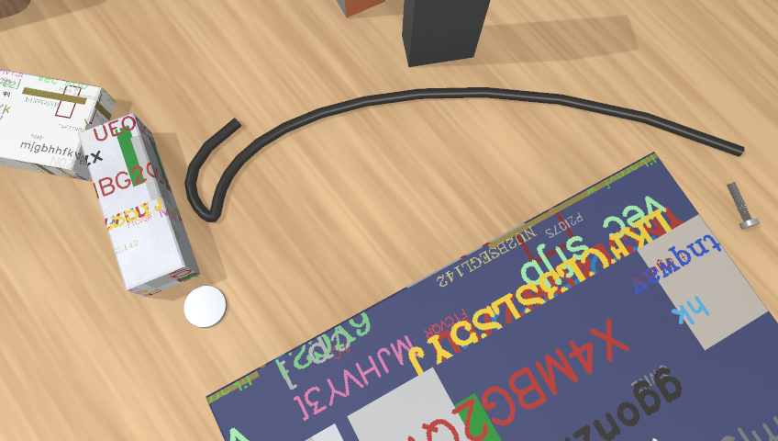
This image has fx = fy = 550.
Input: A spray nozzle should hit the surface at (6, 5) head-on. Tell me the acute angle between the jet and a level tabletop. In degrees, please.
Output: 0 deg
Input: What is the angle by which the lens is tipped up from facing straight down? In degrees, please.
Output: 16 deg
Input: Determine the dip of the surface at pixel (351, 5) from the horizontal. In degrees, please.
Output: 90 deg
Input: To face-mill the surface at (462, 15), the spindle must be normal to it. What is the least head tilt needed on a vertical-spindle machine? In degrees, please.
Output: 90 deg
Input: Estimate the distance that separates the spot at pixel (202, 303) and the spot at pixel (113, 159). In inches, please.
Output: 2.8 inches
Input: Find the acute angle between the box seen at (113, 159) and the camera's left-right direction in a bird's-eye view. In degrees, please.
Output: 67 deg
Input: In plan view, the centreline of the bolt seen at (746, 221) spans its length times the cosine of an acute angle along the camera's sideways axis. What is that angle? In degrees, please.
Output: 75 deg
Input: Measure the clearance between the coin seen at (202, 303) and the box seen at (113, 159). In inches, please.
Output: 0.2 inches
